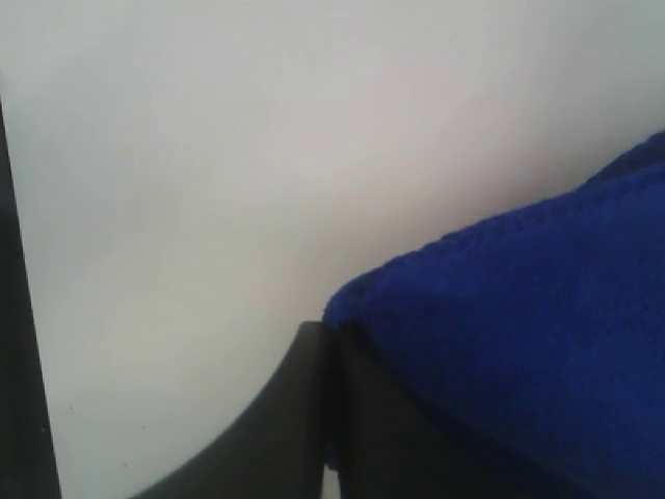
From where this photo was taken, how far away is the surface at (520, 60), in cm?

The surface at (520, 60) sits about 17.4 cm away.

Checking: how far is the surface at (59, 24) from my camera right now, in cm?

It's roughly 32.6 cm from the lens.

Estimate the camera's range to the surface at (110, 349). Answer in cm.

About 24.2 cm from the camera.

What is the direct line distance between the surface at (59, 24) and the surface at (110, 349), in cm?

Around 21.5 cm.

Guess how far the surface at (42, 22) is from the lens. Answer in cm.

It's 33.8 cm away.

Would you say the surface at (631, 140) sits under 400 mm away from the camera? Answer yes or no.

Yes

